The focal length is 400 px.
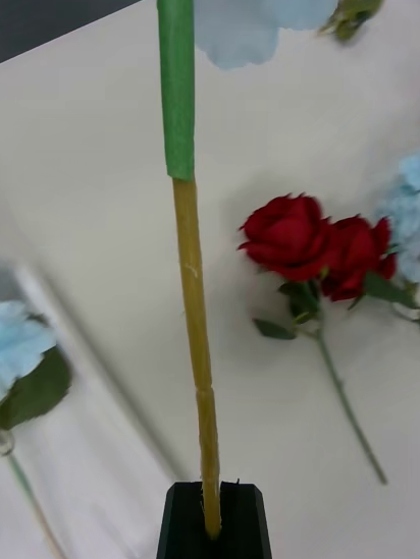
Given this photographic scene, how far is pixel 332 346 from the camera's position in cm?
42.4

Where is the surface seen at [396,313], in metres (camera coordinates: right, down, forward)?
(0.210, 0.038, 0.444)

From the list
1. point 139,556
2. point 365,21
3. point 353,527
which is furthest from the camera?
point 365,21

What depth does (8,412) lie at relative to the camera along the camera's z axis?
323 mm

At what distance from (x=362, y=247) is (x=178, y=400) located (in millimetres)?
229

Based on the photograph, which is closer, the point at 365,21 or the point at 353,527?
the point at 353,527

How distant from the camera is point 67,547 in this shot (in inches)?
13.48

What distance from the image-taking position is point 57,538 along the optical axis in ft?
1.12

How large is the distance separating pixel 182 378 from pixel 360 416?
19.8cm

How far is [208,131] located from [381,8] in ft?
0.93

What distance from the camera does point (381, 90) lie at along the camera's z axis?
1.566 ft

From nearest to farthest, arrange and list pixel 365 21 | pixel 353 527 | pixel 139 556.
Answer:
pixel 139 556 → pixel 353 527 → pixel 365 21

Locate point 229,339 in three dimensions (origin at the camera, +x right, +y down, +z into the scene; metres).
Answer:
(0.020, 0.061, 0.403)

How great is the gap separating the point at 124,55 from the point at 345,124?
25.1cm

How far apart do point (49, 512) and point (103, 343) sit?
6.09 inches

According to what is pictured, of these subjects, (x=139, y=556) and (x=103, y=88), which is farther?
(x=103, y=88)

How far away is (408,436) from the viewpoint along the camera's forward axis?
1.409 feet

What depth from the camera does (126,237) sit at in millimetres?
395

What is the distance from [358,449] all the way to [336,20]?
1.602ft

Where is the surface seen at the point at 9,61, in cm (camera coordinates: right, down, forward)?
(-19.3, -21.1, 39.4)

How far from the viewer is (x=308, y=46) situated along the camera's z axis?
46.4 centimetres

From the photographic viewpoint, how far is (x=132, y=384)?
380 mm

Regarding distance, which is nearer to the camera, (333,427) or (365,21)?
(333,427)
